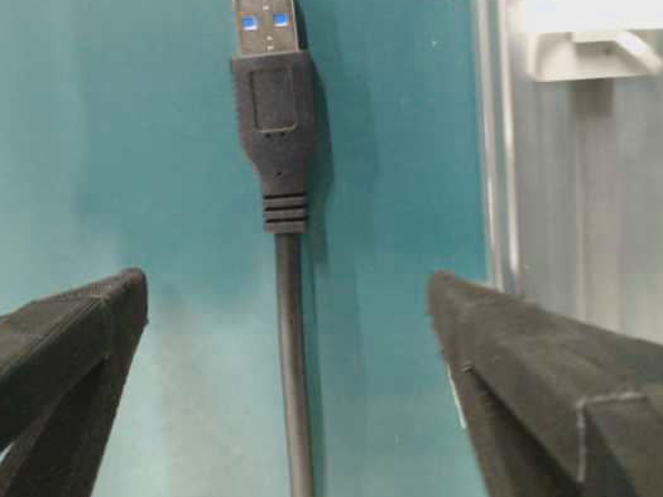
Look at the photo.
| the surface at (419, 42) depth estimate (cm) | 17 |
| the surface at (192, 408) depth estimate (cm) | 18 |
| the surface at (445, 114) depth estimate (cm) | 17 |
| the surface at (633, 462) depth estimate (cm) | 8 |
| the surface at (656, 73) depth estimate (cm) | 14 |
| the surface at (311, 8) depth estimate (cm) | 16 |
